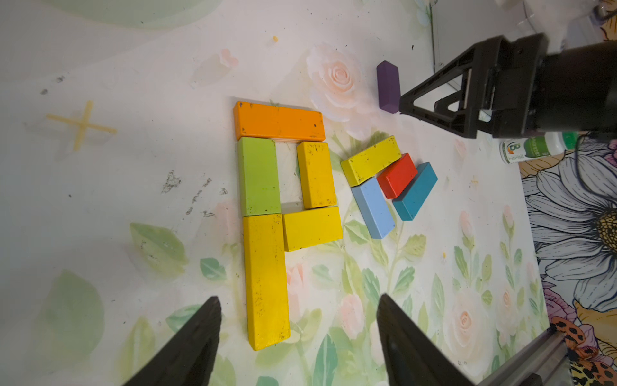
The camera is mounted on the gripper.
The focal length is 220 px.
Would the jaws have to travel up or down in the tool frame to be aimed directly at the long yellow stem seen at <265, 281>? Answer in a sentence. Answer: The gripper should go down.
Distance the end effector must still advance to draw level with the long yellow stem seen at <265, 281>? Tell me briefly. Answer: Close to 5.5 centimetres.
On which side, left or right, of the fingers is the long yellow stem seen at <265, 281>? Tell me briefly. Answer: Confirmed: left.
